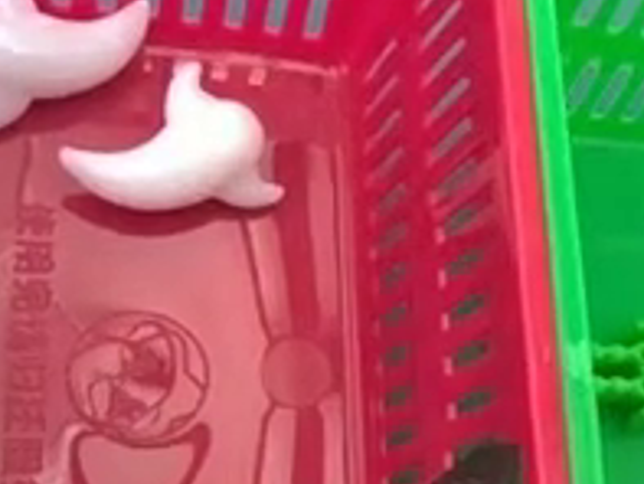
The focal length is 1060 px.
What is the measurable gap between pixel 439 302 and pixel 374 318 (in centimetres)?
2.4

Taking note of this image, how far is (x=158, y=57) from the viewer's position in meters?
0.203

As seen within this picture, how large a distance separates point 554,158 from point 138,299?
0.075 m

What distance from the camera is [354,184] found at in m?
0.198

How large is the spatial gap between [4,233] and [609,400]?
0.104m

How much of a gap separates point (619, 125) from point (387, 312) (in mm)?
66

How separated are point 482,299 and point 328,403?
0.044 m

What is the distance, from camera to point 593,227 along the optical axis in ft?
0.672

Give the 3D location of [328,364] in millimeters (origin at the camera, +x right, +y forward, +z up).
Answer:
(2, 186, -21)

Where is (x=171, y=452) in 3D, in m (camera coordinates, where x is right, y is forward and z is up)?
(-0.023, 0.177, -0.034)

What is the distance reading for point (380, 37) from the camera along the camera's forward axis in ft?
0.646

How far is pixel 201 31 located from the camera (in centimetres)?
20.2

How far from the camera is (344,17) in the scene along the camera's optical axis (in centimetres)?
20.0

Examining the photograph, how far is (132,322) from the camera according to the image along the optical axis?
18.4 centimetres

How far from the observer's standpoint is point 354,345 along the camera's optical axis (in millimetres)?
188

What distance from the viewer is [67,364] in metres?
0.180

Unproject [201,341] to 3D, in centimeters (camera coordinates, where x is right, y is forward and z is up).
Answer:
(-1.9, 18.5, -1.7)
